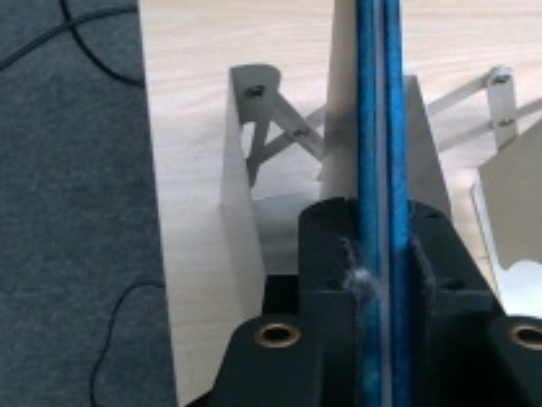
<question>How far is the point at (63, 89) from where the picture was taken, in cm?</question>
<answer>About 113.7 centimeters</answer>
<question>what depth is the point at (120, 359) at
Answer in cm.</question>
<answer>About 98.6 centimeters</answer>
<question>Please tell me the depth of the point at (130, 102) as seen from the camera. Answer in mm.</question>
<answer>About 1142 millimeters</answer>
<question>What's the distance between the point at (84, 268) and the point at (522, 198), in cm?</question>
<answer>About 84.9 centimeters</answer>
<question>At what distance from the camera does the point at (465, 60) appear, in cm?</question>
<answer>About 45.6 centimeters</answer>
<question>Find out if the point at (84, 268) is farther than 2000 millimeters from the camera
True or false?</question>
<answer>False</answer>
